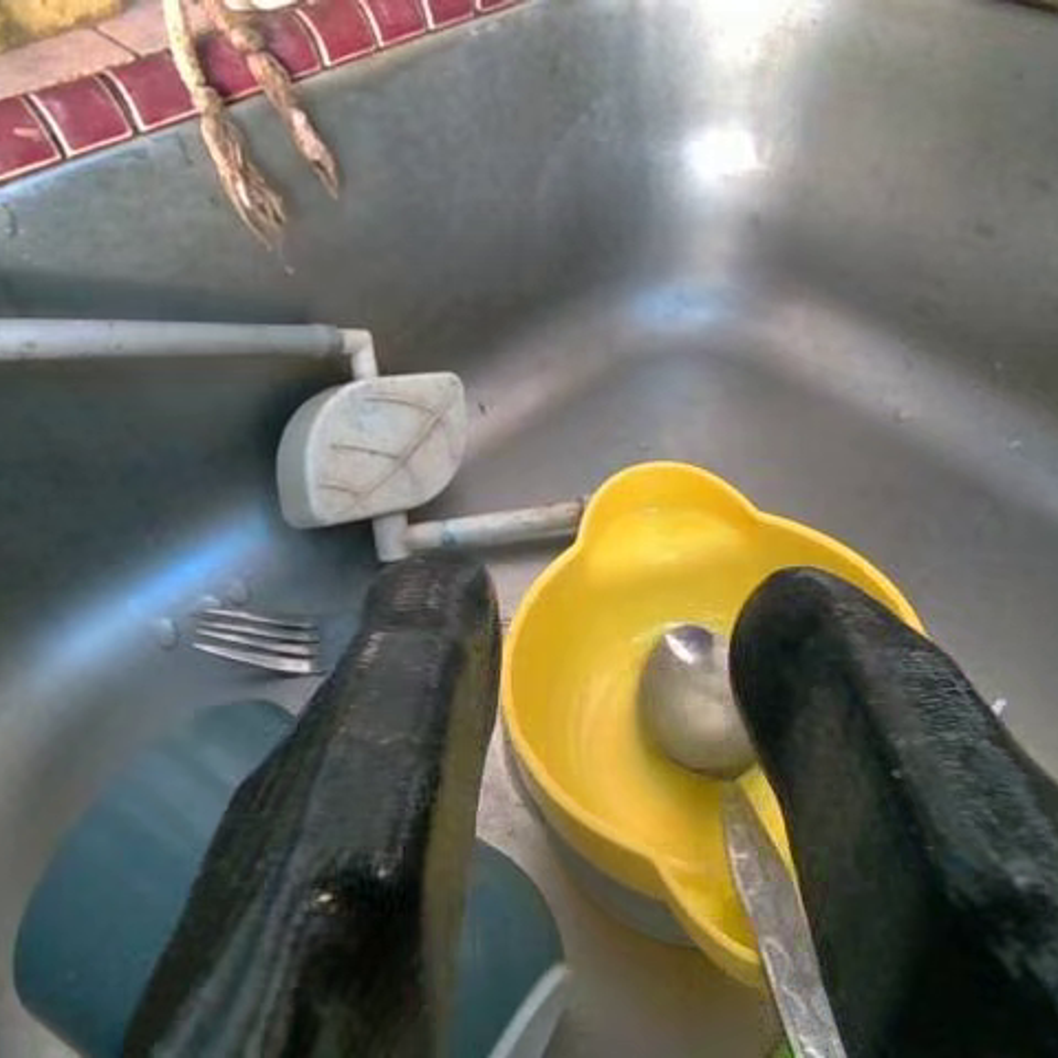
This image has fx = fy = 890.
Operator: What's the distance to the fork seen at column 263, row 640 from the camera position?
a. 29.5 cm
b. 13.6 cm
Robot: a
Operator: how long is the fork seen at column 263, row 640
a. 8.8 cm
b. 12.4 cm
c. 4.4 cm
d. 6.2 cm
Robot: c
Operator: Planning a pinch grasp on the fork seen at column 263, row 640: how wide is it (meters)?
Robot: 0.018 m
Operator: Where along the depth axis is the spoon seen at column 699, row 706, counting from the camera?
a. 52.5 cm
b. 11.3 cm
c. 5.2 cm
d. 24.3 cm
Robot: d
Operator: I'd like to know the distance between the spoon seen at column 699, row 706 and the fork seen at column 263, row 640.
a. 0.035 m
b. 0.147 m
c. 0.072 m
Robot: b
